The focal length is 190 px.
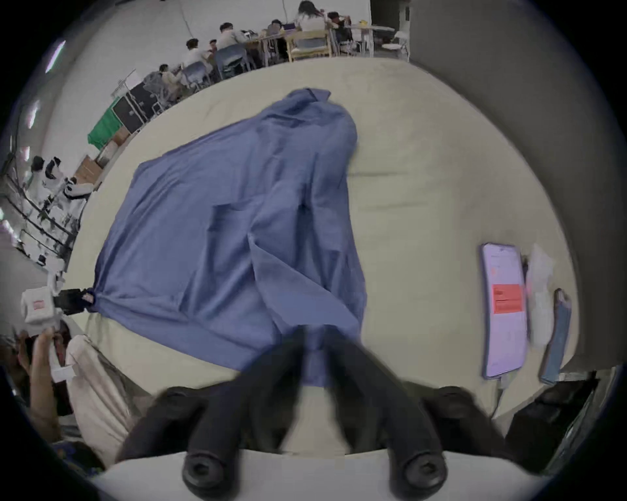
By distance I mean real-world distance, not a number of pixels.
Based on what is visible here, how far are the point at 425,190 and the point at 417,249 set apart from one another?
100 millimetres

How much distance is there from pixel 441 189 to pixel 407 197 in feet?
0.224

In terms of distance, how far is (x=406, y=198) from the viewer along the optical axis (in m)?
0.239

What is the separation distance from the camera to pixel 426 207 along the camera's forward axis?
232mm

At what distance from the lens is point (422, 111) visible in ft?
0.987

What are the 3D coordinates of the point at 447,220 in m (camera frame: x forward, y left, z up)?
(0.221, -0.194, 0.045)

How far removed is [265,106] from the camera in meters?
0.383

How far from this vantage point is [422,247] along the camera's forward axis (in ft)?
0.710

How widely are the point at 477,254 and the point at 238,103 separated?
71.1cm

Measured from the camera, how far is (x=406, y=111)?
30.4 centimetres

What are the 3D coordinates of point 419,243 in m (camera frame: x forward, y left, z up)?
(0.219, -0.140, 0.010)

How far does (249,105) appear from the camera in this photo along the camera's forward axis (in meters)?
0.409

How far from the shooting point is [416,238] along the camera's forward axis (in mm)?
221

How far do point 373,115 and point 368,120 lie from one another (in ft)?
0.086

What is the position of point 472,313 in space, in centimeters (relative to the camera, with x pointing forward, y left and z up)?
(17.8, -21.1, -8.4)

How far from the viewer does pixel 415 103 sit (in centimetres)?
31.6
